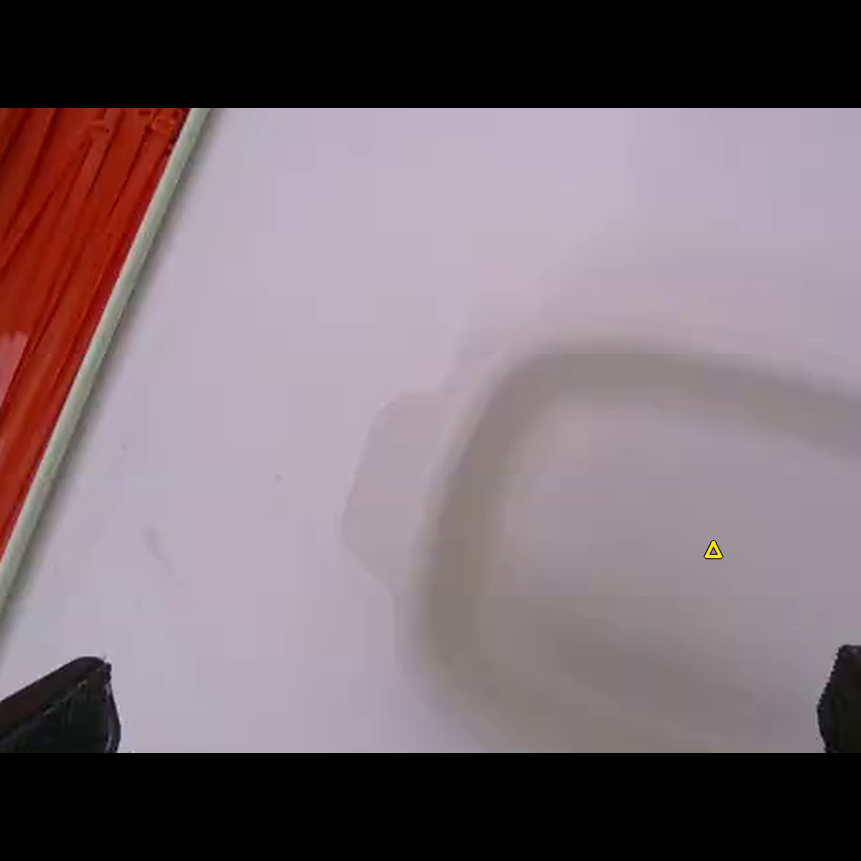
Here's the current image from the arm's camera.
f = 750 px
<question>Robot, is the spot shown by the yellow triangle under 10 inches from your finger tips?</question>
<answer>Yes.</answer>
